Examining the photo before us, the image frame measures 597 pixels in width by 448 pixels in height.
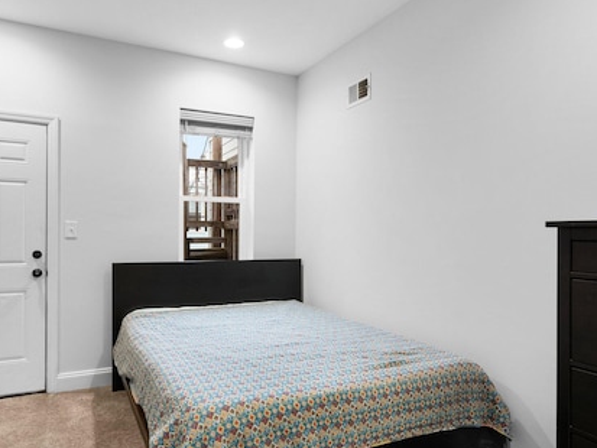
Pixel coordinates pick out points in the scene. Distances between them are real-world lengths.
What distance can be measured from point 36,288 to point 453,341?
9.35 feet

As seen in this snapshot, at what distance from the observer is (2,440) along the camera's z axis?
238cm

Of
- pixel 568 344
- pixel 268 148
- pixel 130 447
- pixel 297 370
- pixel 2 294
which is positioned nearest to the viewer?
pixel 568 344

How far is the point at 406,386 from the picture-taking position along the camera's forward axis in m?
1.93

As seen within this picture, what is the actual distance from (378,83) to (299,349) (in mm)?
1908

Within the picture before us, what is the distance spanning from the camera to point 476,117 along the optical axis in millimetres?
2411

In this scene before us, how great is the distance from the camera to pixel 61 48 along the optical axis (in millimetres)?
3201

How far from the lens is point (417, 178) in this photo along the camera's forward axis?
9.18 ft

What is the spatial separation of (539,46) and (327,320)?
2.02 metres

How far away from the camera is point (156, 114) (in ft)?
11.6

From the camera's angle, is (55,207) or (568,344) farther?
(55,207)

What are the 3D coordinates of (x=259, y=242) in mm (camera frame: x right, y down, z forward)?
(-363, 166, 3968)

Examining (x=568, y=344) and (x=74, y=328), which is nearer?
(x=568, y=344)

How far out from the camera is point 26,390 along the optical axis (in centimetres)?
305

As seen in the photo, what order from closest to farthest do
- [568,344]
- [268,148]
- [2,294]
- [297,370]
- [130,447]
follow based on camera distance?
1. [568,344]
2. [297,370]
3. [130,447]
4. [2,294]
5. [268,148]

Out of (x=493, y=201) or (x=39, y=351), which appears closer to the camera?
(x=493, y=201)

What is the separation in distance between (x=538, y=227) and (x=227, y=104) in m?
2.64

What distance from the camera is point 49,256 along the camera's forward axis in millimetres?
3115

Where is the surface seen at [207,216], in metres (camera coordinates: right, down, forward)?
(-0.85, -0.07, 4.04)

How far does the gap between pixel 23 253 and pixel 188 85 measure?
184cm

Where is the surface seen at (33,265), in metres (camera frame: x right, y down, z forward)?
(-1.95, 0.30, 3.10)

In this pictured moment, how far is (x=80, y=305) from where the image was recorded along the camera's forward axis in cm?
321

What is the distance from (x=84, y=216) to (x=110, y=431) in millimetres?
1554
